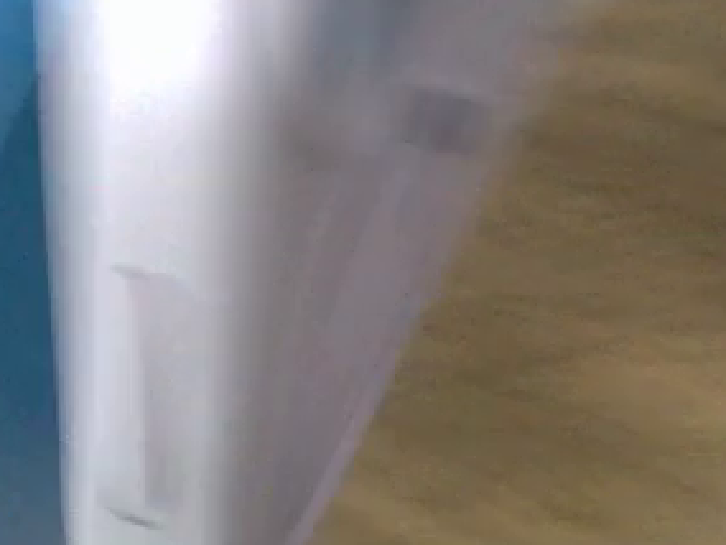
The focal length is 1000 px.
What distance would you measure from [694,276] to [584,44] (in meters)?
0.04

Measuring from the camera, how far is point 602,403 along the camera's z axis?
17.4 centimetres

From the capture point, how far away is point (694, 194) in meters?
0.17

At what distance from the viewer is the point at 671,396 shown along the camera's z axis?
6.63 inches

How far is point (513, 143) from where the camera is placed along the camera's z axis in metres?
0.19

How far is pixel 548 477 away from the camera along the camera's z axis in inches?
7.02

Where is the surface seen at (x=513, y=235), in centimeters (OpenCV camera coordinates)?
(2.6, -0.6, 18.7)

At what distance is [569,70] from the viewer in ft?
0.61

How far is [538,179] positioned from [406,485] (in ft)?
0.20

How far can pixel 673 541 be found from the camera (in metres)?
0.17

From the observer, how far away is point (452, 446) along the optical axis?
0.623 ft

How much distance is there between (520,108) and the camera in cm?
18.9

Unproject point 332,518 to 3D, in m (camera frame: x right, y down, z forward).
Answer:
(-0.006, 0.050, 0.203)

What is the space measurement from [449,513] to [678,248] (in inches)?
2.43

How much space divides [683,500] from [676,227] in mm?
43

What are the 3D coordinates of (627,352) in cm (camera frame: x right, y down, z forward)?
(4.3, 1.4, 17.3)
